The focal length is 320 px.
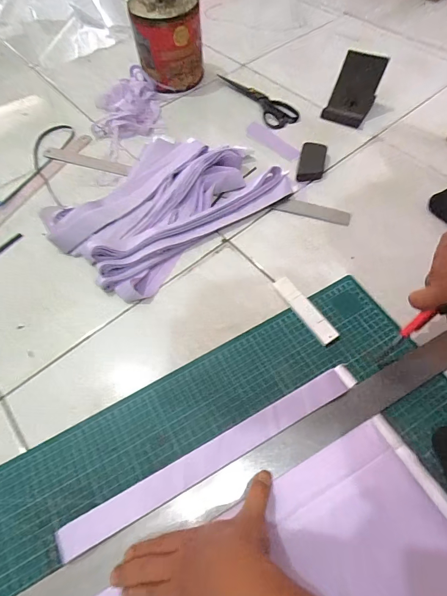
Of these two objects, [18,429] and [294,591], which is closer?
[294,591]

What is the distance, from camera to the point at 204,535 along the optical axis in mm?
304

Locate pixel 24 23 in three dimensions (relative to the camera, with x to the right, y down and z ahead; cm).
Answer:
(-56.0, -77.3, 91.1)

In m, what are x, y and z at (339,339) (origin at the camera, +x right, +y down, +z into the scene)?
(0.162, 0.057, 0.450)

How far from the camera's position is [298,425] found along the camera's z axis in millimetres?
391

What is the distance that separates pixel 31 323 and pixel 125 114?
480 millimetres

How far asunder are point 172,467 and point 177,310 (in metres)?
0.210

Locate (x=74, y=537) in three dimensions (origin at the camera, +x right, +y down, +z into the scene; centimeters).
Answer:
(-15.7, 25.2, 34.0)

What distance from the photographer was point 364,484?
1.184ft

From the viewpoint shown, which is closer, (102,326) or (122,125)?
(102,326)

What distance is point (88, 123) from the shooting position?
71.7 centimetres

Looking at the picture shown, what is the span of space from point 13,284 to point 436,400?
631 millimetres

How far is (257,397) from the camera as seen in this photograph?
16.39 inches

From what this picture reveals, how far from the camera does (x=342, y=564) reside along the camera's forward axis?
31.8 cm

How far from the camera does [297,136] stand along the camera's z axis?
67.0cm

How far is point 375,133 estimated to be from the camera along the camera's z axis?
26.37 inches

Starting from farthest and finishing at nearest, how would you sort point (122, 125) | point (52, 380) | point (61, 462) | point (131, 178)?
point (122, 125) → point (131, 178) → point (52, 380) → point (61, 462)

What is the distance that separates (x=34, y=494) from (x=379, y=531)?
1.248 feet

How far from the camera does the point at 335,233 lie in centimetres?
54.6

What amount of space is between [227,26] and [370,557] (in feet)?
3.889

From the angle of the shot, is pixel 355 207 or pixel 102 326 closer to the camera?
pixel 102 326

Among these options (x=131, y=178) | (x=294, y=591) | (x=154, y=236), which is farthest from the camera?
(x=131, y=178)

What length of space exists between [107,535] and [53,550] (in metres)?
0.061
